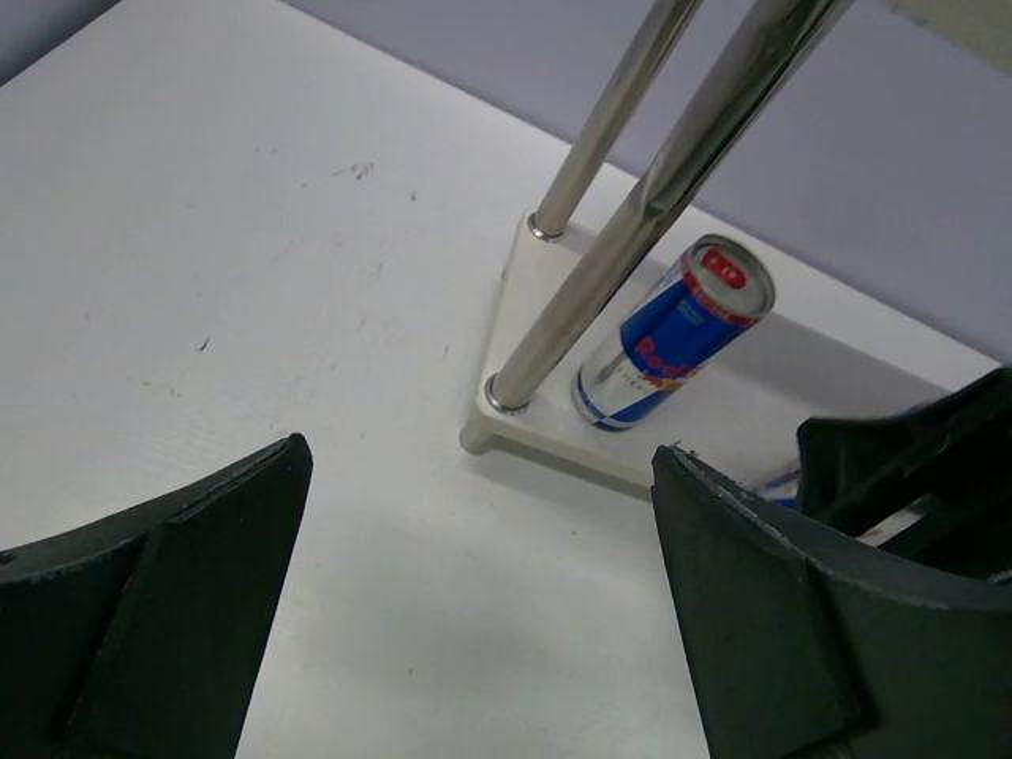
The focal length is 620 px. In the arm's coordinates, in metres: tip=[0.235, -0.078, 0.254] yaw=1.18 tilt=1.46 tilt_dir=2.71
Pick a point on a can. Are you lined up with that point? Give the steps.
Can: at (715, 293)
Spot straight below the gripper: (329, 633)
Gap right in the image: about 0.132 m
Gap up in the image: about 0.132 m
Image right, in the arm's axes = (cos(yaw), sin(yaw)) = (cos(1.18), sin(1.18)) = (0.381, 0.925)
Image up, in the arm's axes = (-sin(yaw), cos(yaw)) = (-0.925, 0.381)
Move = gap right * image right + gap up * image up = 0.132 * (0.381, 0.925) + 0.132 * (-0.925, 0.381) = (-0.072, 0.172) m
Target = tip + move = (0.235, -0.078) + (-0.072, 0.172) = (0.163, 0.094) m
Length of the move = sqrt((-0.072)^2 + 0.172^2) = 0.186 m
Lined up (within 0.02 m)? 0.186 >= 0.02, so no
